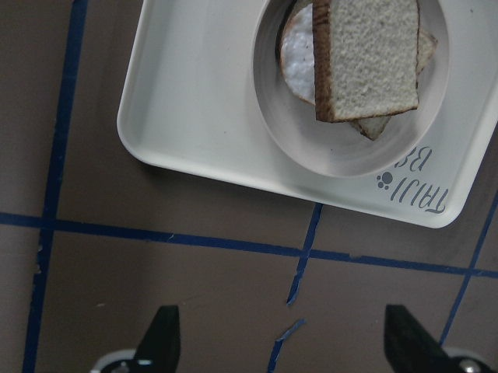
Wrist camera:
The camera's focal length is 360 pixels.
Question: State the lateral offset of the plate @ (331, 149) with respect to the gripper tips.
Options: right: 0.065 m | left: 0.065 m
Answer: right: 0.065 m

Question: Give the lateral move that would center the gripper on the bread @ (366, 39).
Options: left: 0.075 m | right: 0.075 m
Answer: right: 0.075 m

Question: My camera shows the plate @ (331, 149); should I move up or down in this frame to point straight at it?
Options: up | down
Answer: up

Question: How far ahead of your fingertips is the bread @ (366, 39), counting only the way the gripper faces?
Options: 0.068 m | 0.137 m
Answer: 0.137 m

Question: Going 0.4 m along the direction the fingers point: short of the plate @ (331, 149) still?
Options: Yes | No
Answer: No

Question: Self-check: in my camera frame, up or down to aim at the bread @ (366, 39)?
Options: down | up
Answer: up

